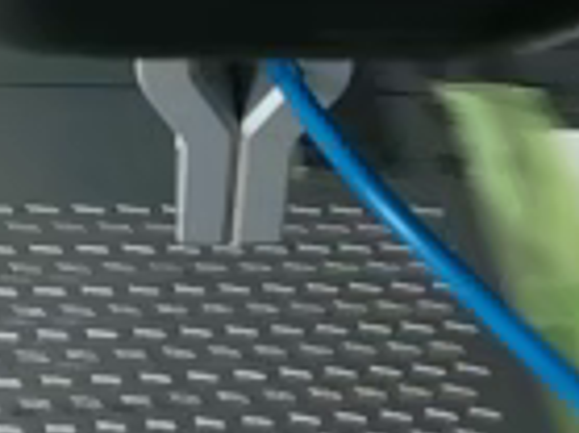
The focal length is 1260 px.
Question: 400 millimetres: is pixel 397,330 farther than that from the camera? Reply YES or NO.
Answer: YES

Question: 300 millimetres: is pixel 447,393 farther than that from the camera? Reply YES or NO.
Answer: YES

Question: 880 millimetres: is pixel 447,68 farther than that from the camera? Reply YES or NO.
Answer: NO

